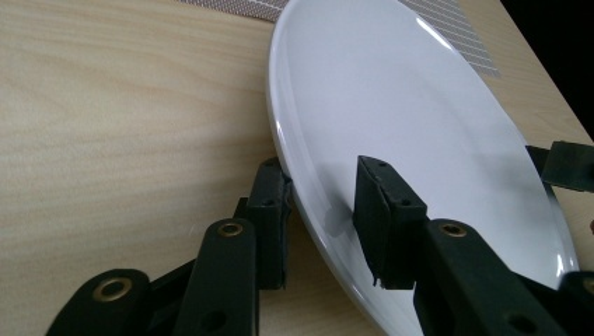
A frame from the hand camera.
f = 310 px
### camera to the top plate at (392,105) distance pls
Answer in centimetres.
19.4 centimeters

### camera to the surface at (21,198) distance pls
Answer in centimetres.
8.9 centimeters

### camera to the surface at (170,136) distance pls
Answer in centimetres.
11.9 centimeters

